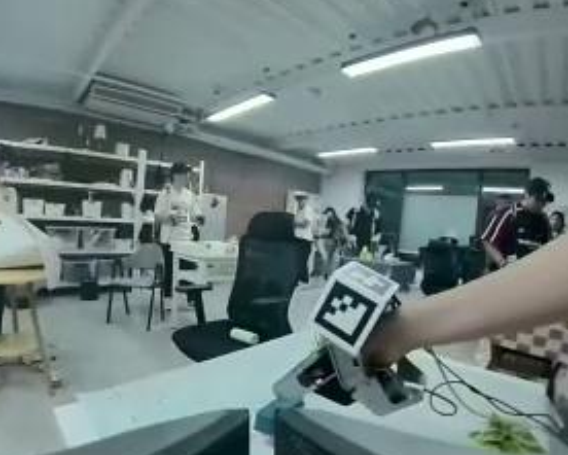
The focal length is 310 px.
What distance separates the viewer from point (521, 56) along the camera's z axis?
8.375 ft

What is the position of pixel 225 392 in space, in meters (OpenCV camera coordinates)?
(-0.105, 0.304, 0.518)

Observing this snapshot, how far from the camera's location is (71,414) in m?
0.36

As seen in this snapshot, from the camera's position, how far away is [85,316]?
2785 mm

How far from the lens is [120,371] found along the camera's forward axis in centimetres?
184.3

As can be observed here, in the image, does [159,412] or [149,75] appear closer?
[159,412]

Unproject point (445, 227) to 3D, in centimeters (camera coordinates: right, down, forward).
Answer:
(246.1, -2.5, 450.3)

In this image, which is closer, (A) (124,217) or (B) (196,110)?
(A) (124,217)

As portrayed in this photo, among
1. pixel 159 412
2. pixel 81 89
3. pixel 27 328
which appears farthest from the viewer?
pixel 81 89

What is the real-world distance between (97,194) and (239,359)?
4.12m

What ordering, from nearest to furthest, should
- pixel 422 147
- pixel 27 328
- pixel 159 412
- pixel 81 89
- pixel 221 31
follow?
pixel 159 412 < pixel 27 328 < pixel 221 31 < pixel 81 89 < pixel 422 147

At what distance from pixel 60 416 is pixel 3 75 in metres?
4.88

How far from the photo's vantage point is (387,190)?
15.807 ft

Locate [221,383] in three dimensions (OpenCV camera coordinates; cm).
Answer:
(-11.9, 30.4, 54.9)

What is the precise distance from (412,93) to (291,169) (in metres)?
2.54

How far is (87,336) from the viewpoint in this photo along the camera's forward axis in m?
2.32

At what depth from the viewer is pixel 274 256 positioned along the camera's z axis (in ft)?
6.02

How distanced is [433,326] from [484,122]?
4917 millimetres

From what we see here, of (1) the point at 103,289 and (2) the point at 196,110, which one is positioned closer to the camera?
(1) the point at 103,289

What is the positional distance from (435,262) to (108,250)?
4350 mm

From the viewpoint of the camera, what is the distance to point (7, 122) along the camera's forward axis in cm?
316.5

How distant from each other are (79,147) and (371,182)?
440.8 cm

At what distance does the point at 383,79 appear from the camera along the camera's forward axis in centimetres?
353.0
